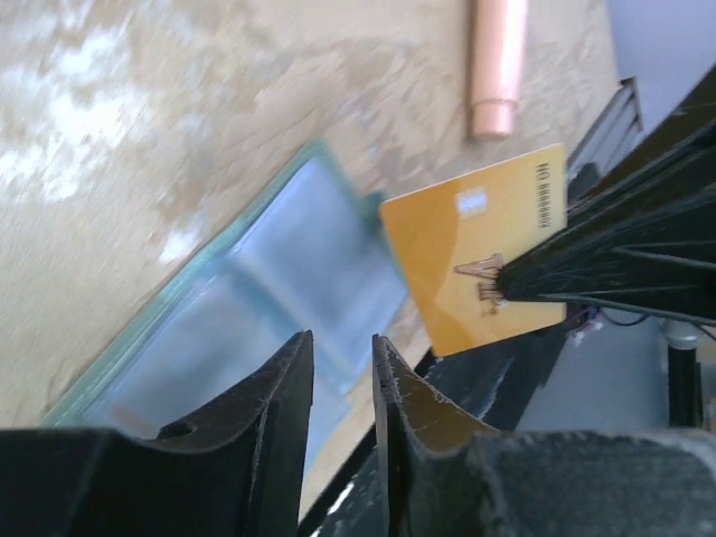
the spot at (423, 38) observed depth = 26.5 cm
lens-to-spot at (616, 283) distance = 14.6 cm
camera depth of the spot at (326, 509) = 21.7 cm
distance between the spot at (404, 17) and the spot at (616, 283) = 19.5 cm
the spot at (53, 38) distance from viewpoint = 13.6 cm
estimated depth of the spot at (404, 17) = 25.2 cm
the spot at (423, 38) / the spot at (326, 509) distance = 27.2 cm
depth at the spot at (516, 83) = 28.4 cm
